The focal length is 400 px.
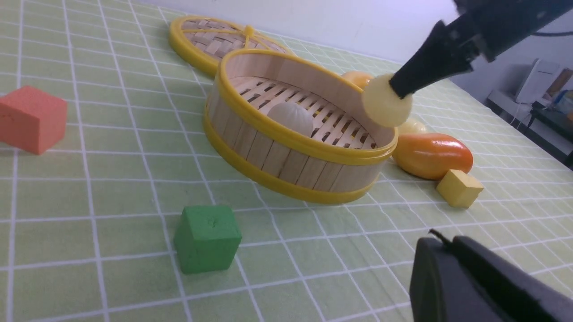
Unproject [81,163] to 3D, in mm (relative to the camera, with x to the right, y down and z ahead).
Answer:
(-167, -2, 328)

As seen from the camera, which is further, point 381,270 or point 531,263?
point 531,263

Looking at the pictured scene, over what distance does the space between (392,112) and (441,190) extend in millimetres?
143

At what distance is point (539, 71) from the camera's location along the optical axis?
1324 mm

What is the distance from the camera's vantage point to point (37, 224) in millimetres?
268

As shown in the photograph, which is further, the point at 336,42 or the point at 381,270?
the point at 336,42

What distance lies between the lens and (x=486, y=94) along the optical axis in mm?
1350

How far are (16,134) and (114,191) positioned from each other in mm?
84

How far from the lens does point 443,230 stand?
0.46m

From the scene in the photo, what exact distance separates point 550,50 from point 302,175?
4.279ft

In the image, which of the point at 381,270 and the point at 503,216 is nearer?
the point at 381,270

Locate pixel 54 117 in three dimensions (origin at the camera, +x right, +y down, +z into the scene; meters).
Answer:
(-0.183, -0.038, 0.317)

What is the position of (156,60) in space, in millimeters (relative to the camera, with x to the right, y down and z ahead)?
(-171, -137, 524)

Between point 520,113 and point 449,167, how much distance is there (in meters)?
1.06

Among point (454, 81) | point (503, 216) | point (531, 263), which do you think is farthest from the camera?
point (454, 81)

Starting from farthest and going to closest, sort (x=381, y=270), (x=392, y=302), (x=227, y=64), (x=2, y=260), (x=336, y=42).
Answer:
(x=336, y=42), (x=227, y=64), (x=381, y=270), (x=392, y=302), (x=2, y=260)

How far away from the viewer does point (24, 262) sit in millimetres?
244

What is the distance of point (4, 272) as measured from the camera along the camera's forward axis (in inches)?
9.24

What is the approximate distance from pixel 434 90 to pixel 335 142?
584 millimetres

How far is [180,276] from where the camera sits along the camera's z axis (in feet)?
0.91

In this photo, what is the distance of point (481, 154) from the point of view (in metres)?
0.71

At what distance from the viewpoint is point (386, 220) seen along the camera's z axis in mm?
431

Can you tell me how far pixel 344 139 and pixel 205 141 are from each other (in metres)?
0.17
